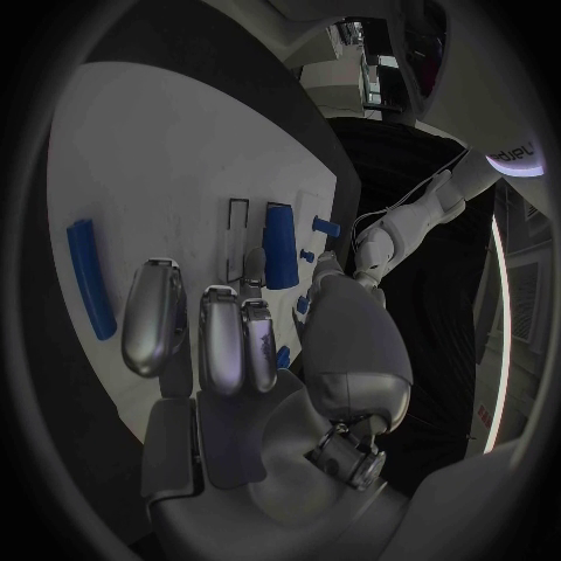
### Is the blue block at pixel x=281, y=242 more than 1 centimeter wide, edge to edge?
yes

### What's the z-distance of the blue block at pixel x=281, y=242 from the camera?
5.6 inches

